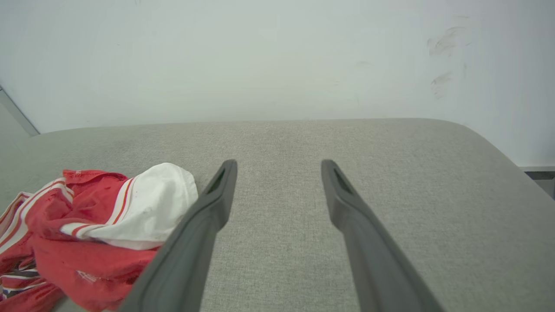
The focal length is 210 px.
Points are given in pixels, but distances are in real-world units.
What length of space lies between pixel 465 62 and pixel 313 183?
549 millimetres

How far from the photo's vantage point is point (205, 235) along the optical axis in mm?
70

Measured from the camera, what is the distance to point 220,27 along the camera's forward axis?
1.690ft

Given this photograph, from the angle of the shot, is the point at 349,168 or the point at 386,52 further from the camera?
the point at 386,52

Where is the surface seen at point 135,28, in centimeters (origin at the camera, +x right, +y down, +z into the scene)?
(-36.3, -32.4, 53.2)

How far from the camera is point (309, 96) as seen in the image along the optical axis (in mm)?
598

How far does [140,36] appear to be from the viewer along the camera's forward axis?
54.3 centimetres

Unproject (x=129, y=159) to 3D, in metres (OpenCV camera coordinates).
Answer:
(-0.260, 0.011, 0.371)

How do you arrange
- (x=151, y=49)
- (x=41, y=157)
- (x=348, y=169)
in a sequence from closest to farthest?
(x=348, y=169), (x=41, y=157), (x=151, y=49)

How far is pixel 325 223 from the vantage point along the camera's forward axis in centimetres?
24.0

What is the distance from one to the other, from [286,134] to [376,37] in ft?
1.120

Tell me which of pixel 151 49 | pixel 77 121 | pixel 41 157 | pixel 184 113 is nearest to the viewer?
pixel 41 157

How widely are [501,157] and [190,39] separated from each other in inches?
27.43

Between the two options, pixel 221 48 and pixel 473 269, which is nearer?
pixel 473 269

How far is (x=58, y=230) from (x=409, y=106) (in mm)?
726

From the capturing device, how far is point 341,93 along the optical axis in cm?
58.5

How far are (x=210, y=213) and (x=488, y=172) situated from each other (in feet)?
1.299

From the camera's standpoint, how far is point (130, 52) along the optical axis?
1.866ft

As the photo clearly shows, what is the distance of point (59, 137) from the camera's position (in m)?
0.498

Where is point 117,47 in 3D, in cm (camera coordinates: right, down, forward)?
(-43.7, -29.1, 56.3)

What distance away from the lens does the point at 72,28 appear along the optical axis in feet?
1.778

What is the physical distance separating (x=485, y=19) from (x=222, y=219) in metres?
0.706

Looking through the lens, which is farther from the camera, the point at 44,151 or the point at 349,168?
the point at 44,151
